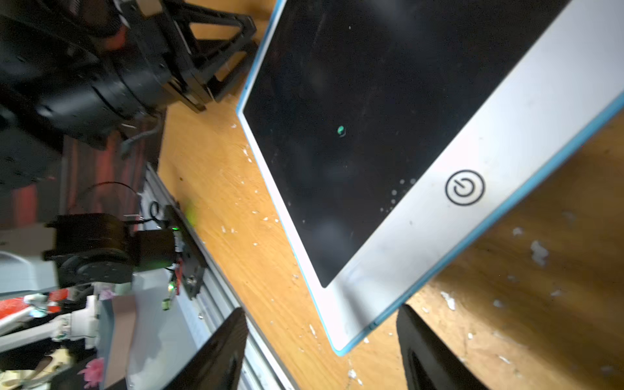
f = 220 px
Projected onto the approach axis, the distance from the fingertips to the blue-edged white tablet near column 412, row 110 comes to 0.035m.
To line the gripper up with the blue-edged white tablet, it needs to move 0.042m to the right.
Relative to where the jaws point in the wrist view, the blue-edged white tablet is 0.076m up.
